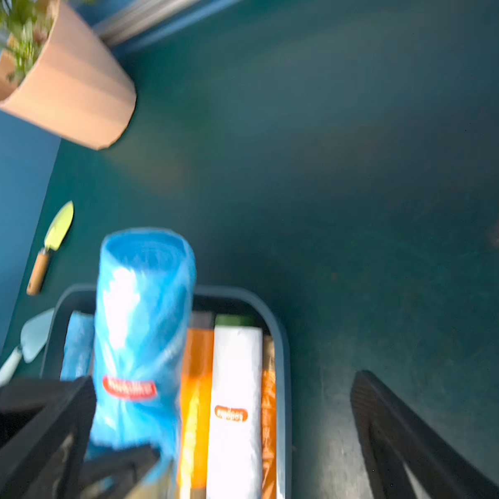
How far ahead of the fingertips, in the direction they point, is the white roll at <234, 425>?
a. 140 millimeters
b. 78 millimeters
b. 78 millimeters
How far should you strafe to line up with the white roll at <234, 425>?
right by 15 millimeters
